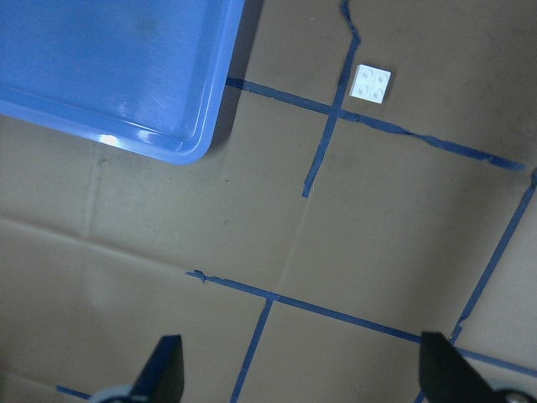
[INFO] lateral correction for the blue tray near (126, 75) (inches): left by 6.8
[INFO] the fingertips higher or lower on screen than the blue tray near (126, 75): lower
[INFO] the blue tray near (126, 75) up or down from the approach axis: up
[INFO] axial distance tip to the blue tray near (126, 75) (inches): 11.2
